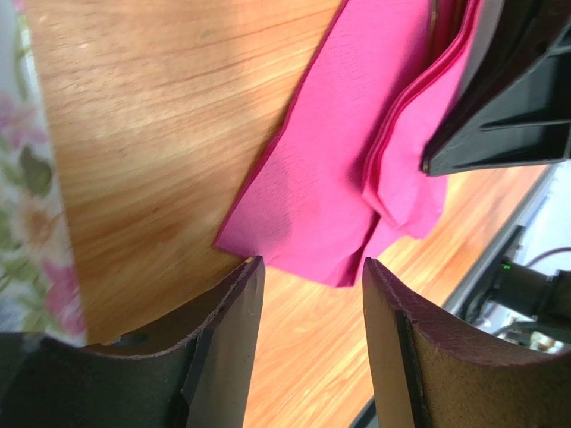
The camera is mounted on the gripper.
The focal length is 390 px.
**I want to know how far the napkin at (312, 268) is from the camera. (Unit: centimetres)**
18.4

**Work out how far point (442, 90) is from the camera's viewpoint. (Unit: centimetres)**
19.3

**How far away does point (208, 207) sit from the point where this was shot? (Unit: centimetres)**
12.7

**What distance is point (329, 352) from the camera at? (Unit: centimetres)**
23.5

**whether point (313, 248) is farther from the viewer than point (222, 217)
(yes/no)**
yes

